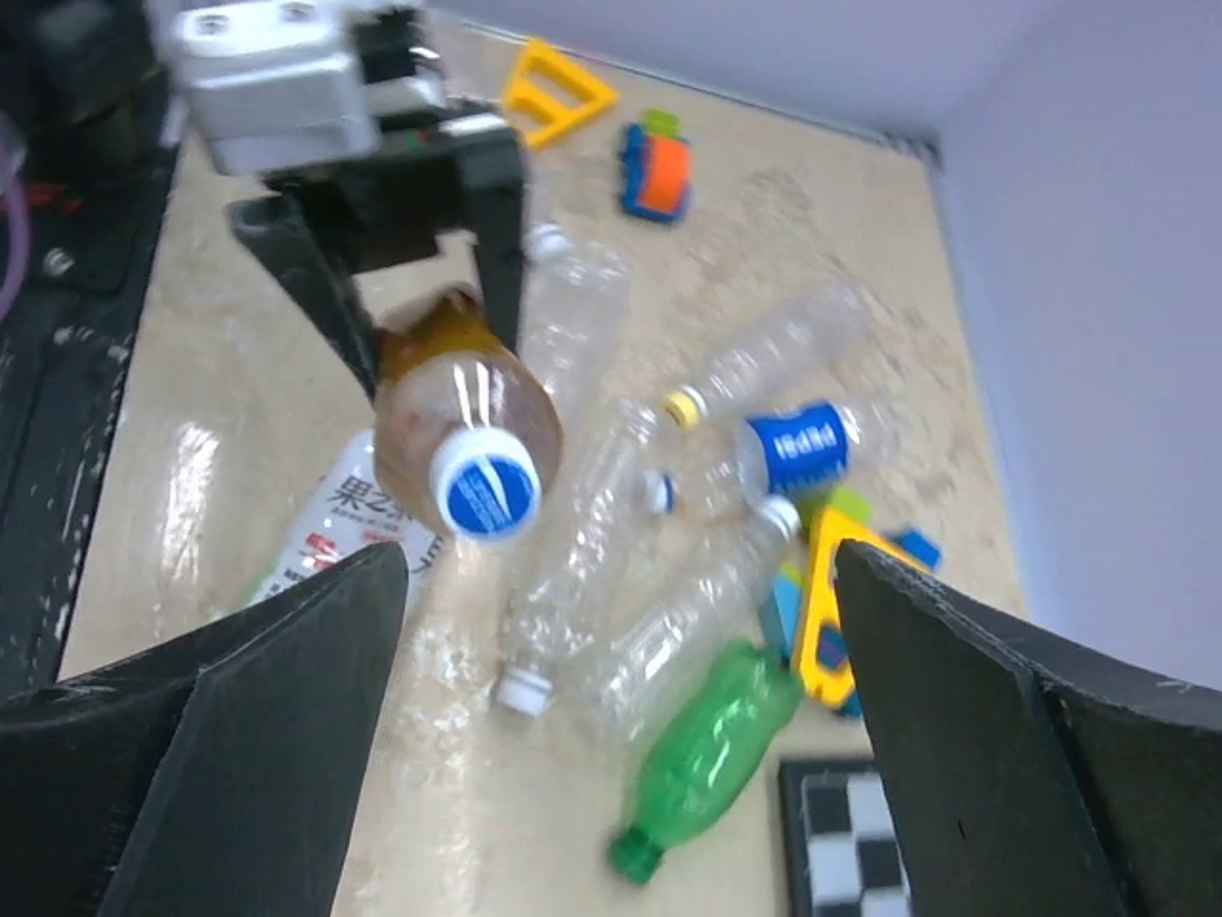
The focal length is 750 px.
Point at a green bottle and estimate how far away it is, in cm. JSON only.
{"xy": [722, 746], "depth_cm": 45.7}
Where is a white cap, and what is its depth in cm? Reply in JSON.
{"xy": [522, 692], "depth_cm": 45.1}
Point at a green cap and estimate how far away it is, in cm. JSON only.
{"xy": [631, 854], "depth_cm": 44.1}
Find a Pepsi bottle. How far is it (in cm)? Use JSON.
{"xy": [800, 446], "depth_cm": 56.0}
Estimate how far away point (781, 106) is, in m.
0.820
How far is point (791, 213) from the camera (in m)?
0.723
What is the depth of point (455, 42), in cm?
65.6
